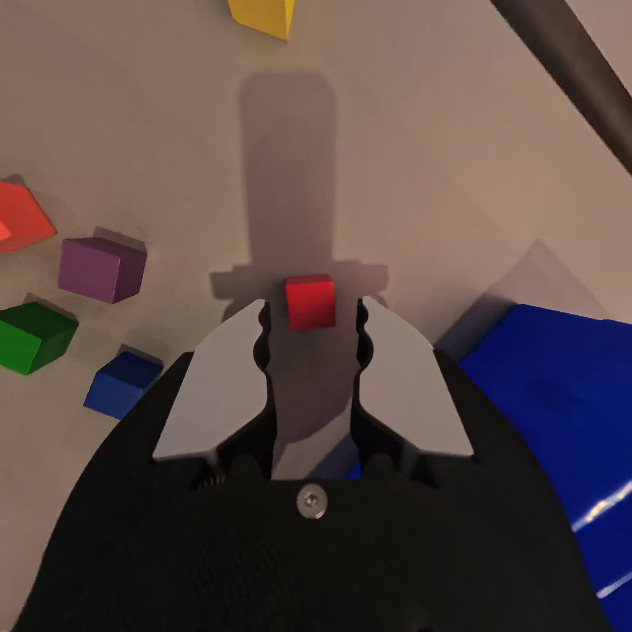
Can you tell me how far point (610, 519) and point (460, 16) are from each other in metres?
0.358

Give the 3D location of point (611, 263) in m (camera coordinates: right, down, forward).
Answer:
(0.193, -0.034, 0.173)

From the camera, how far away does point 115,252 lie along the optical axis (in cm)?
12.8

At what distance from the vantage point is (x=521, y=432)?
121mm

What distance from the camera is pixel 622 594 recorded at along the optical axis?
190 millimetres

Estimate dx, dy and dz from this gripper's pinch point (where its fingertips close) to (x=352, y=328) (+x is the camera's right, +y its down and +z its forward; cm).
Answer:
(2.5, 1.4, 2.8)

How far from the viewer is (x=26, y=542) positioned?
0.208 m

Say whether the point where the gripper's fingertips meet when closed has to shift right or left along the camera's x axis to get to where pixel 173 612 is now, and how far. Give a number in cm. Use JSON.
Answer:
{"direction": "left", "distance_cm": 1.9}

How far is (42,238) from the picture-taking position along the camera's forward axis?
138 mm

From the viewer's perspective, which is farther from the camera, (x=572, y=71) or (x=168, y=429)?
(x=572, y=71)

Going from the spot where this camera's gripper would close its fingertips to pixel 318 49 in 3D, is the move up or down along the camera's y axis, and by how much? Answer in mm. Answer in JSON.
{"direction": "up", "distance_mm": 120}

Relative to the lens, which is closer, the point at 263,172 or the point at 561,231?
the point at 263,172

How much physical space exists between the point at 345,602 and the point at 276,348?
139mm

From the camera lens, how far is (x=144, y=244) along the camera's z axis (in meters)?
0.147

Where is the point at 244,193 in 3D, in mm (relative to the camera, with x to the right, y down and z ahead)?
(-39, -66, 143)

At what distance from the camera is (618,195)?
16.0 cm

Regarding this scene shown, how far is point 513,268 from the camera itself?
169 mm

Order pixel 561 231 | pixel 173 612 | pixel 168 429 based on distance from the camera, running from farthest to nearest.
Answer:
pixel 561 231 → pixel 168 429 → pixel 173 612

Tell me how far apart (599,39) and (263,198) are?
188 millimetres

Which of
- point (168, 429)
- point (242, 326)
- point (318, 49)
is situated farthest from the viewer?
point (318, 49)

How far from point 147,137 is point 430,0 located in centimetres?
15.0

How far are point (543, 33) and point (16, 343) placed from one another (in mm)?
305

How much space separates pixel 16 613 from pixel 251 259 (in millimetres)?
378

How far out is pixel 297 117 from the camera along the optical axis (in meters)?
0.134

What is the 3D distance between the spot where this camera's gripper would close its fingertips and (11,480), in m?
0.252

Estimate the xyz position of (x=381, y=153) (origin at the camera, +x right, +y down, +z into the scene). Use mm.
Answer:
(35, -87, 143)

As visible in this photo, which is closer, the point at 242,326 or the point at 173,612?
the point at 173,612
